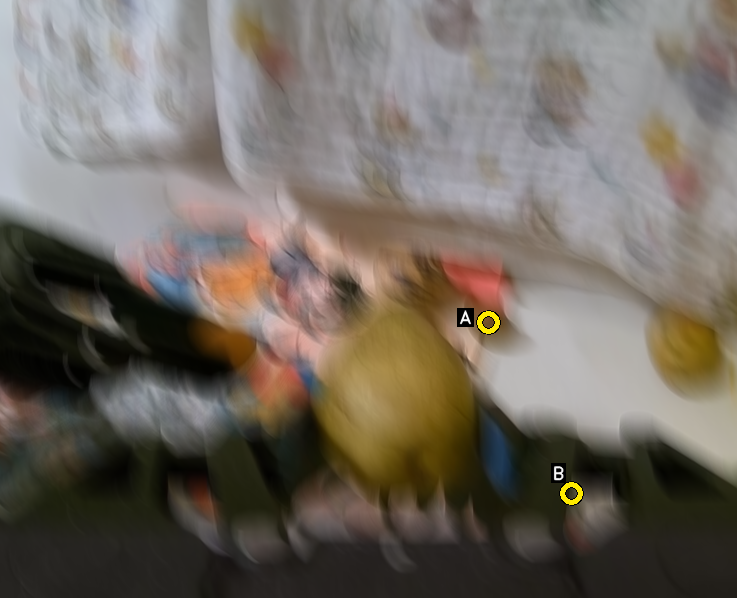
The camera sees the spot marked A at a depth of 33cm.
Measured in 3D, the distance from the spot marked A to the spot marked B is 27cm.
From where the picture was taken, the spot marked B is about 6cm away.
